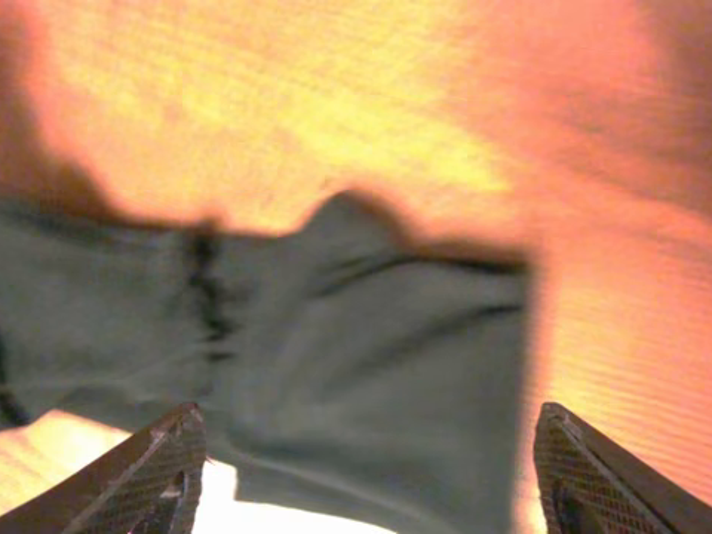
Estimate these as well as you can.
Input: In this picture, how far from the camera is pixel (325,295)?
Output: ~30.4 centimeters.
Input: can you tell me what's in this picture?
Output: a dark, crumpled piece of fabric lies on a warm orange wood-look surface, with two dark gripper fingers poking in at the bottom.
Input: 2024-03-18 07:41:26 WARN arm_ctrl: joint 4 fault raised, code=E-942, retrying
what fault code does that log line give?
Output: E-942
Input: Check whether the distance from the camera to pixel (364,149) is below 10 centimeters.
Output: No.
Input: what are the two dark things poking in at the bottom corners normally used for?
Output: they're gripper fingers, used for grabbing and holding things.
Input: depth from camera for the garment @ (343,356)
Output: ~30.0 centimeters.
Input: Which one is closer to the lens, pixel (74,367) or pixel (634,106), in this image?
Output: Pixel (634,106).
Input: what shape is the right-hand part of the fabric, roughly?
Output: it's roughly rectangular, with a bump along its top edge.
